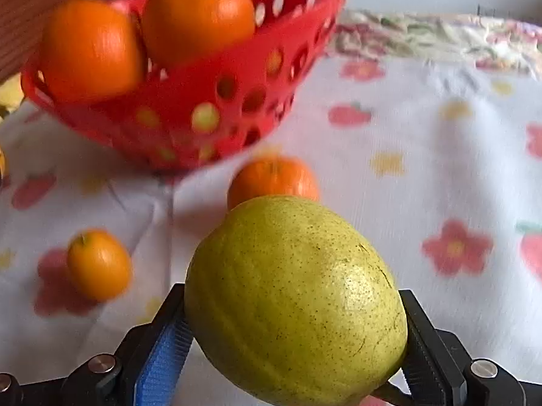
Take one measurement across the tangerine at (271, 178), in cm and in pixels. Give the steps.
True span ≈ 4.1 cm
Opposite edges: (230, 184), (312, 174)
Apparent span = √((312 − 230)² + (184 − 174)²) = 83 px
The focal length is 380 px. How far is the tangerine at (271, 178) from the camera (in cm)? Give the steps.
Depth = focal length × true span / apparent span = 380 × 4.1 / 83 = 18.8 cm
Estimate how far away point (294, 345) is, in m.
0.08
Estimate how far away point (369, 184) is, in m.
0.22
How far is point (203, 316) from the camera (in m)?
0.09
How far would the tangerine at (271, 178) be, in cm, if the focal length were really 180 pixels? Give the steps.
Depth = focal length × true span / apparent span = 180 × 4.1 / 83 = 8.9 cm
